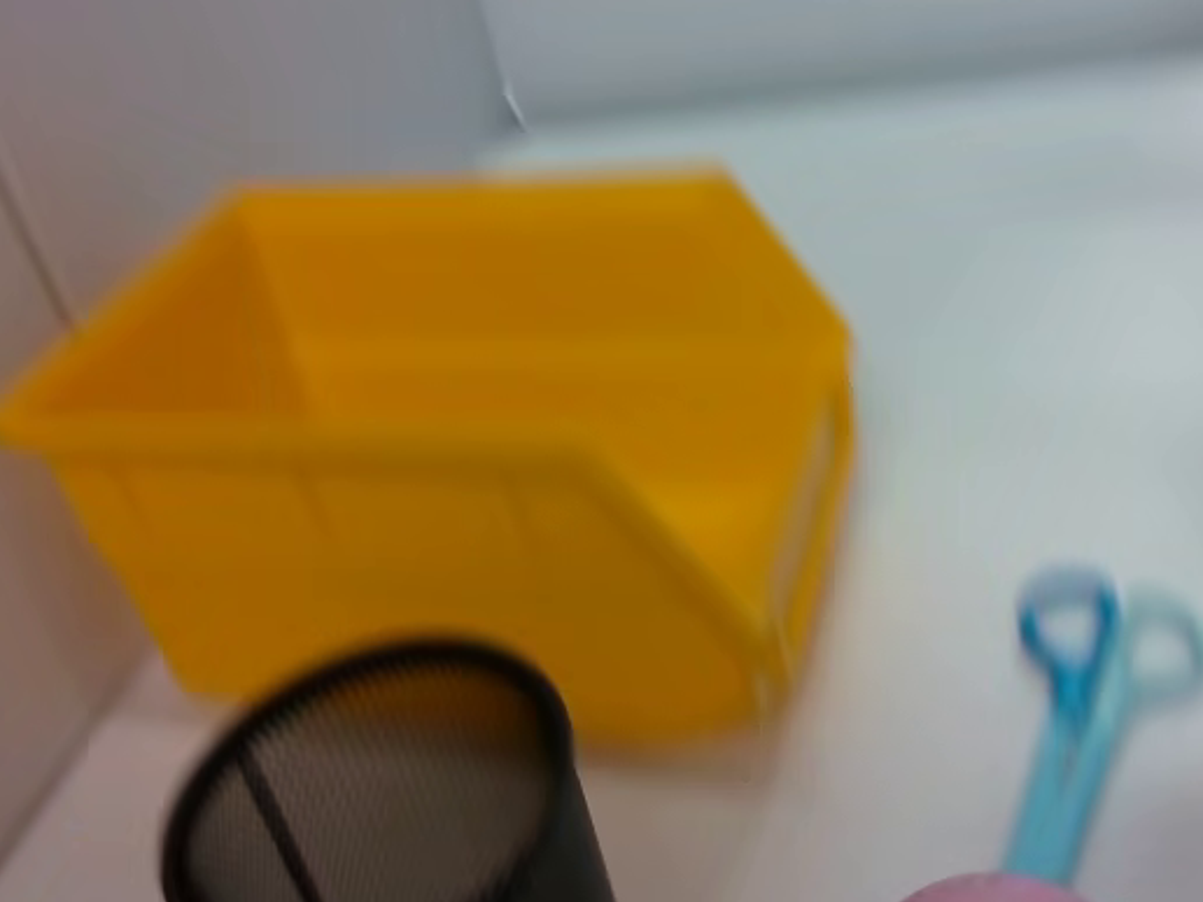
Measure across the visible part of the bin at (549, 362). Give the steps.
Physical span: about 24.0 cm
Opposite edges: (62, 485), (851, 446)
Span in pixels = sqrt((851 - 62)^2 + (485 - 446)^2) = 790 px
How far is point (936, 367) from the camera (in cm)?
55.7
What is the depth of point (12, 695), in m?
0.436
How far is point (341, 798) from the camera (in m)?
0.328
